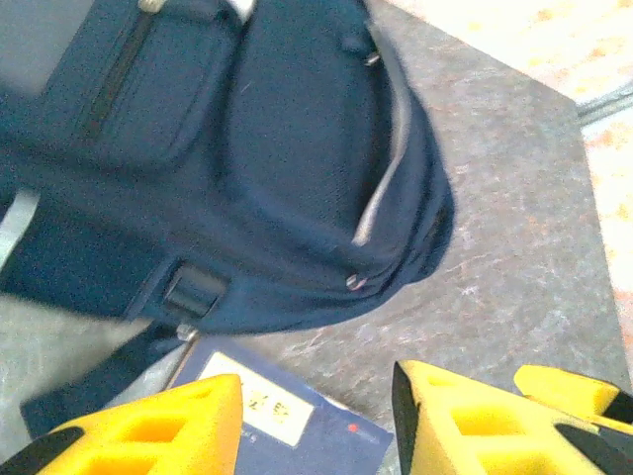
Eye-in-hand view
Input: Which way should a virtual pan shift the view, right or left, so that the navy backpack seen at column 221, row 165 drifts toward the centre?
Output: Left.
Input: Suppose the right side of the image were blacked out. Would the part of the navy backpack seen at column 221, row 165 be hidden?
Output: No.
